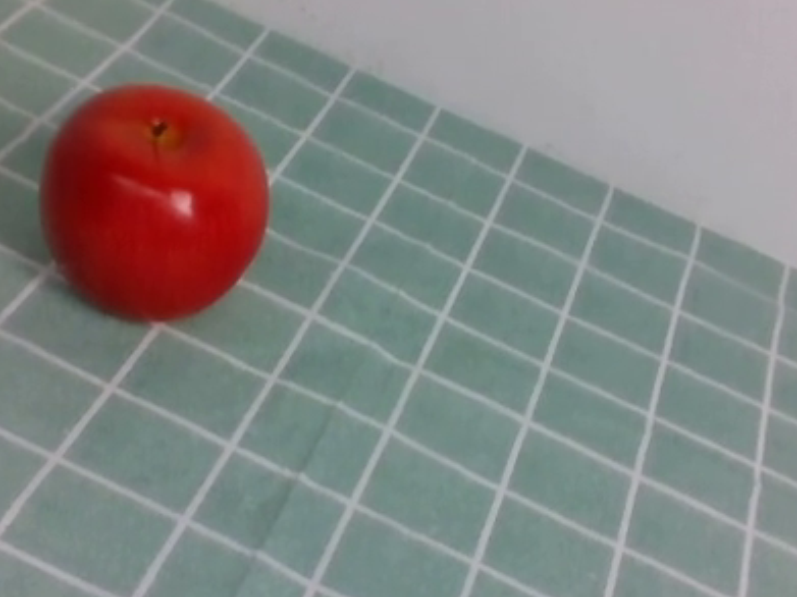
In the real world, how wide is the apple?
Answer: 8.0cm.
